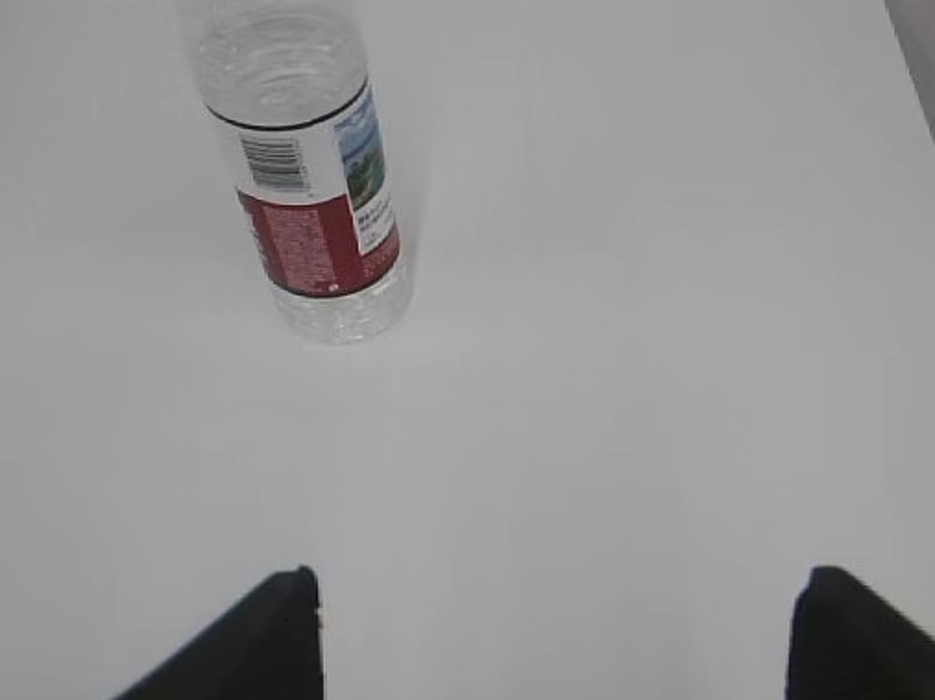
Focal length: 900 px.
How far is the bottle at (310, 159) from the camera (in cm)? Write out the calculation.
Actual size ~ 5.9 cm
Edges: (236, 178), (381, 142)
Size in the image = sqrt((381 - 236)**2 + (178 - 142)**2) = 149 px
Distance from the camera = focal length * actual size / size in the image = 900 * 5.9 / 149 = 35.6 cm
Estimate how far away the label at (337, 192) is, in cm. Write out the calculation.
Actual size ~ 5.9 cm
Edges: (246, 210), (387, 183)
Size in the image = sqrt((387 - 246)**2 + (210 - 183)**2) = 144 px
Distance from the camera = focal length * actual size / size in the image = 900 * 5.9 / 144 = 36.9 cm
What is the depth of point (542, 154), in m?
0.527
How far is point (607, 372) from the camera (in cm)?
43.5
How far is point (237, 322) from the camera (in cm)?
44.8
